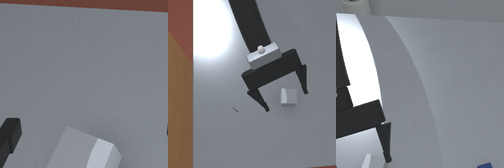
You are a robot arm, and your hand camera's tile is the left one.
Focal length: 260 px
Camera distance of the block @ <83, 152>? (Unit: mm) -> 208 mm
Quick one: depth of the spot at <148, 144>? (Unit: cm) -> 24.0 cm
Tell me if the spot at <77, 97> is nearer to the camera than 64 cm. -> yes
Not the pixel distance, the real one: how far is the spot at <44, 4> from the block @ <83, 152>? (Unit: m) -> 1.714 m
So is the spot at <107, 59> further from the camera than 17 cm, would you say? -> yes
